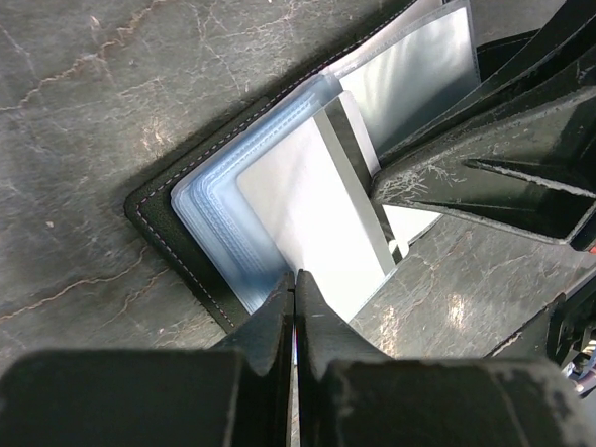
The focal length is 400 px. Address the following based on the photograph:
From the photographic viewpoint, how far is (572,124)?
0.452ft

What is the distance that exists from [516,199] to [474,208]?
0.017 meters

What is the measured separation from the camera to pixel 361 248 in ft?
0.540

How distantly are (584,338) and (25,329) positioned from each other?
44.1cm

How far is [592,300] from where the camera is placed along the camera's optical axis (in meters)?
0.377

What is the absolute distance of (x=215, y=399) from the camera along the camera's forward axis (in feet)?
0.102

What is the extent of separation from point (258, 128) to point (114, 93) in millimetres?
42

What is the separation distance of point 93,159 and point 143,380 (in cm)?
9.6

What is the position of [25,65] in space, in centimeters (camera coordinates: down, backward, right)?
(-3.9, -9.8, -6.7)

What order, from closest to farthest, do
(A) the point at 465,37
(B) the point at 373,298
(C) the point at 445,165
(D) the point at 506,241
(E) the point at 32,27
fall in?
(E) the point at 32,27
(C) the point at 445,165
(A) the point at 465,37
(B) the point at 373,298
(D) the point at 506,241

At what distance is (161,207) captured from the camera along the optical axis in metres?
0.118

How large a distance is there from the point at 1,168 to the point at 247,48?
0.258ft

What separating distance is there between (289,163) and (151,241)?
0.051 m

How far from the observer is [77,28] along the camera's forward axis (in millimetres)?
102

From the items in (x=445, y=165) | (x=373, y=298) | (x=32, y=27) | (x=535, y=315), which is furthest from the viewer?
(x=535, y=315)

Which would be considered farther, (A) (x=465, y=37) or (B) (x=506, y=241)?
(B) (x=506, y=241)

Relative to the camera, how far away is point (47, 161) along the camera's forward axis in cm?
10.5

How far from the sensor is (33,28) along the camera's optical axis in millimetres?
97

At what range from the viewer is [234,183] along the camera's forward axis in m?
0.124

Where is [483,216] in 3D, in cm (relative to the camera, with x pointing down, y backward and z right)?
(-0.3, -15.8, 7.4)

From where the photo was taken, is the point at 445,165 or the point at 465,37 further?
the point at 465,37

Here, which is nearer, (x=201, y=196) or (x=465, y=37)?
(x=201, y=196)

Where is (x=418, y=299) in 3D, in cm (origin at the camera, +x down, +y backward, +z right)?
(4.3, -22.2, 6.8)
